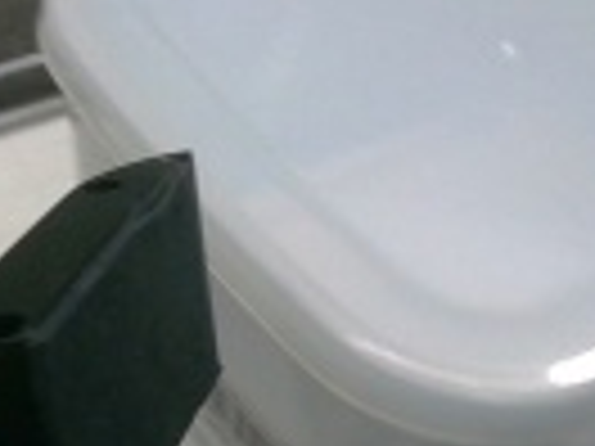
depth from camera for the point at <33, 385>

3.0 in

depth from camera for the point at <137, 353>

3.7 in

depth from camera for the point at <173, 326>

4.1 in

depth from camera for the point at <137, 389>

3.7 in

